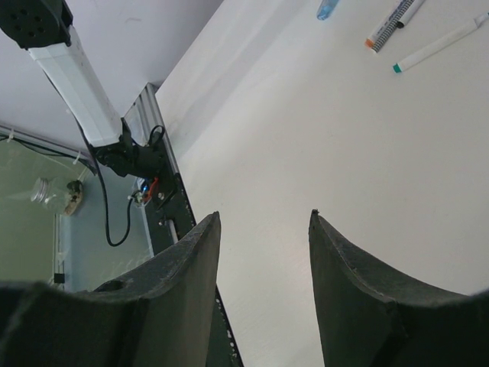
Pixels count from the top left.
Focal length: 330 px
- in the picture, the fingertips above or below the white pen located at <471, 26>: Below.
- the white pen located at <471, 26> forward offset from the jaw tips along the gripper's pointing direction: 27.6 centimetres.
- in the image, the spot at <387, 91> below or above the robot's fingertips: Above.
